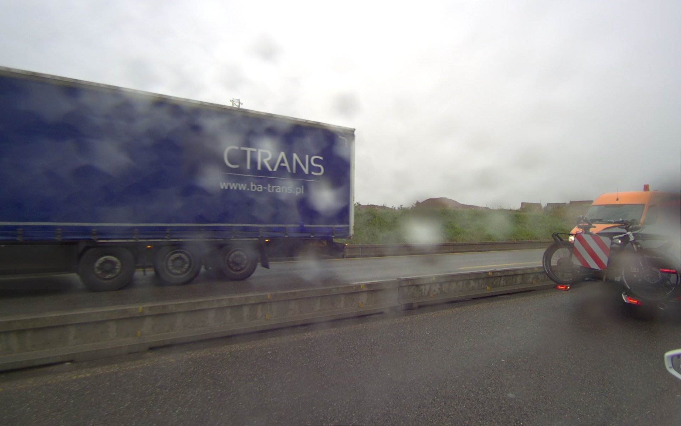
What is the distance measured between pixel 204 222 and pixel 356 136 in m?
4.70

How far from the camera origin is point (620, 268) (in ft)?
17.3

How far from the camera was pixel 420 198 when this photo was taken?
2068 inches

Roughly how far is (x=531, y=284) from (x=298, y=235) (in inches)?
219

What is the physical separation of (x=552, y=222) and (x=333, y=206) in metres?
5.33

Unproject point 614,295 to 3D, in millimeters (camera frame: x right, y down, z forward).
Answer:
(3870, 1097, 4981)

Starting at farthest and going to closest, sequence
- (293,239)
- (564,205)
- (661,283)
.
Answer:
(293,239), (564,205), (661,283)

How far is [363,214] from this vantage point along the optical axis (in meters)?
10.2

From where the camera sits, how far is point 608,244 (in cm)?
509

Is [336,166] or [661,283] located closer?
[661,283]

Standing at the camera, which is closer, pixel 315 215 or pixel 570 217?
pixel 570 217

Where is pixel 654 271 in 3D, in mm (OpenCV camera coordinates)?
(4020, 687, 4503)

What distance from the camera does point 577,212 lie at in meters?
5.45

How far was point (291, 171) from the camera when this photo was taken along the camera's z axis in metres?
9.01

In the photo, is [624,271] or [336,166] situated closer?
[624,271]

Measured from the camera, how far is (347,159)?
9.86 m

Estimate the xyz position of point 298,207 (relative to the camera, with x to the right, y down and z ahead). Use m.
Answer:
(-1.17, -0.21, 9.19)

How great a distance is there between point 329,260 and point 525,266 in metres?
4.87

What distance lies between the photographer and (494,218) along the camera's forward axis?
3106 centimetres

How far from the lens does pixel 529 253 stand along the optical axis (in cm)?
564

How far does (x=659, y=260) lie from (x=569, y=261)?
3.51 feet

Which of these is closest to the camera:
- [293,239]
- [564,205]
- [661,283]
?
[661,283]

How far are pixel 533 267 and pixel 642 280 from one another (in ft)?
4.40
